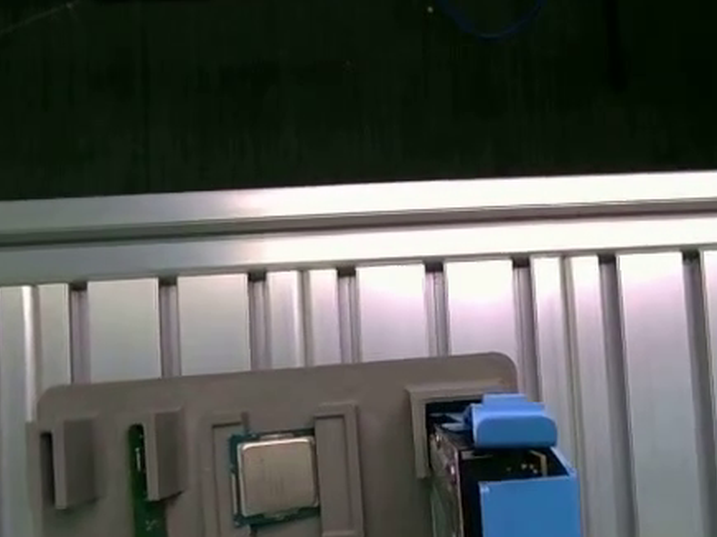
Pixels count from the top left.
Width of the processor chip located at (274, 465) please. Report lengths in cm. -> 3.3
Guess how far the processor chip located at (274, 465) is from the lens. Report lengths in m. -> 0.267
